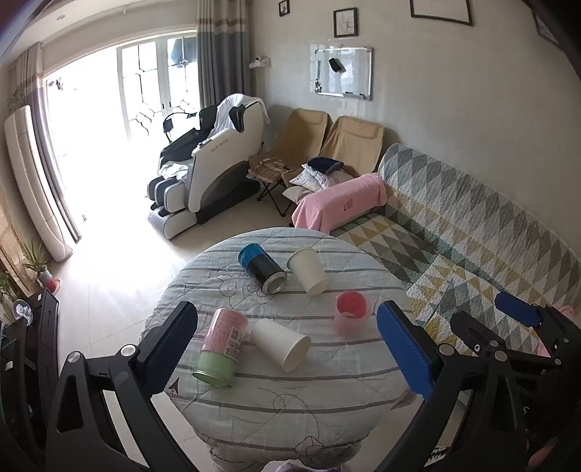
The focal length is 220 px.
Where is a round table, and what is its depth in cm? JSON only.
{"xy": [276, 407], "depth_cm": 28.7}
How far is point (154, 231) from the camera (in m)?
1.903
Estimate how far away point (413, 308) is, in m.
0.800
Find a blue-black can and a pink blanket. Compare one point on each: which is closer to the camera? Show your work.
Blue-black can: pixel (262, 268), depth ≈ 46.2 cm
Pink blanket: pixel (341, 207), depth ≈ 114.5 cm
Depths: 46.2 < 114.5
Closer to the camera: blue-black can
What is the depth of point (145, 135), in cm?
211.4
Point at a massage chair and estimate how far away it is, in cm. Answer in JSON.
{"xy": [214, 163], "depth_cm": 172.0}
